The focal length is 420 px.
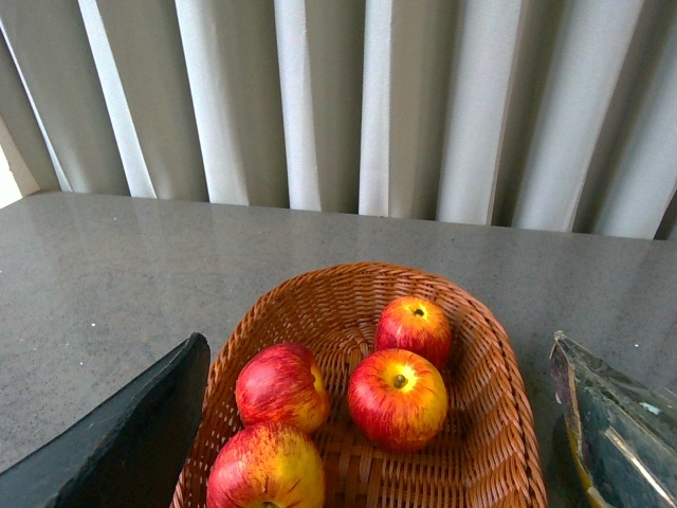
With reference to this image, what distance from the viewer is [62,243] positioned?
0.647m

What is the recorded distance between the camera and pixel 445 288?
0.420 metres

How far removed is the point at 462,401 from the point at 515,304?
19.2cm

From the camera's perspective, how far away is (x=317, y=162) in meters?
0.667

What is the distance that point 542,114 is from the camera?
59.7 cm

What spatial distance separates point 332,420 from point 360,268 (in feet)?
0.548

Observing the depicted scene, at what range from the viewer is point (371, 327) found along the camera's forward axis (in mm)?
454

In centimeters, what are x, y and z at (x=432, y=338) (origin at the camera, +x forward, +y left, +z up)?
(35.7, -7.9, -6.6)

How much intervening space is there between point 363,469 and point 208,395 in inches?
5.07

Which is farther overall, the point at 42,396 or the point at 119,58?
the point at 119,58

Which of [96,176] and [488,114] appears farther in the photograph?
[96,176]

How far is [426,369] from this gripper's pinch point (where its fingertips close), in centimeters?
22.7

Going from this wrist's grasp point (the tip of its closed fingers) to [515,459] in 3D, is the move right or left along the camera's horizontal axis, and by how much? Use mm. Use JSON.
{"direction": "right", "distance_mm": 105}

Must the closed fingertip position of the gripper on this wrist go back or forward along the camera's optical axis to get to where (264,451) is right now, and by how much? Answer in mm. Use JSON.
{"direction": "forward", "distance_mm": 143}

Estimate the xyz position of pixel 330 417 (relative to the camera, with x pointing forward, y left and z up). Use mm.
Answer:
(356, 6, -133)

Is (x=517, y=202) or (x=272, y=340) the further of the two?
(x=517, y=202)

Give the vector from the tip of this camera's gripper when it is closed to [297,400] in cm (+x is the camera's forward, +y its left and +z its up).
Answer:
(19.8, 3.7, -7.9)

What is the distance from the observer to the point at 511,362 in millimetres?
326

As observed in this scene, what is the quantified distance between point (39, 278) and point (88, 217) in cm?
18.5

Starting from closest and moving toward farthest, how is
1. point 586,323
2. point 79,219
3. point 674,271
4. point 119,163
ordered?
point 586,323 → point 674,271 → point 79,219 → point 119,163

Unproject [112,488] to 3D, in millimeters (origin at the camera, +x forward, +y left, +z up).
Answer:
(64, 35, -35)

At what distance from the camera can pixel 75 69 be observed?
2.227ft

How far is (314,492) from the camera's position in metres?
0.246

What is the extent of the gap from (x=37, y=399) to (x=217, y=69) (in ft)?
1.533

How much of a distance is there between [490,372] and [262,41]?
544 millimetres

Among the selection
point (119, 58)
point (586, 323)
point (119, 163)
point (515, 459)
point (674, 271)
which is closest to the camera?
point (515, 459)

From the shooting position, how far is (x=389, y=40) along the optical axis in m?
0.541
